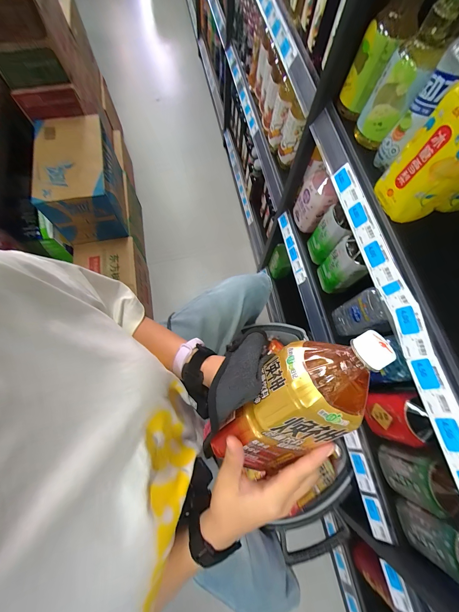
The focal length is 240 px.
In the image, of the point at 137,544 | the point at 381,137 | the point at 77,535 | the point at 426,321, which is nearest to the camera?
the point at 77,535

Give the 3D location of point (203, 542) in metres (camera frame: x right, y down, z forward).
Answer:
(-0.028, 0.253, 0.262)

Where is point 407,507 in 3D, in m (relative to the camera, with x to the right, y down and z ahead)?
(0.358, 0.405, 0.493)

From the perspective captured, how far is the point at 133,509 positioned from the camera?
204 mm

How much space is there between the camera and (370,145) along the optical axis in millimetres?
457

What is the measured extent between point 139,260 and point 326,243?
2.453ft

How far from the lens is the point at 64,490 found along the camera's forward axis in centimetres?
16.5

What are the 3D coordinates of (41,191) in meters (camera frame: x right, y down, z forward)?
(-0.576, -0.349, 0.750)

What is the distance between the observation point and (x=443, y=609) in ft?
1.304

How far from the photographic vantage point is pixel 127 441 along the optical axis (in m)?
0.211

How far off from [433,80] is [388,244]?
0.212 m

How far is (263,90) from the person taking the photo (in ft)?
2.618

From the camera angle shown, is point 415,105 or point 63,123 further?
point 63,123

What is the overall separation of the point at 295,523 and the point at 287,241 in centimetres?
75.0

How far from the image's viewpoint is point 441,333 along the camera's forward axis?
345mm

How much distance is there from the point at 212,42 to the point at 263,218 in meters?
1.189

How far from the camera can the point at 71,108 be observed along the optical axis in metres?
0.829

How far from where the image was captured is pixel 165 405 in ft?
0.870

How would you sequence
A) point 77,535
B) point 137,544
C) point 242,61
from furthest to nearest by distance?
point 242,61
point 137,544
point 77,535

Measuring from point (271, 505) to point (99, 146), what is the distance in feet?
3.505

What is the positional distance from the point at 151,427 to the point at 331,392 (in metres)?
0.175

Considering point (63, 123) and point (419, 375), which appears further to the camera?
point (63, 123)

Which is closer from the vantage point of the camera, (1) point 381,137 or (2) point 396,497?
(1) point 381,137
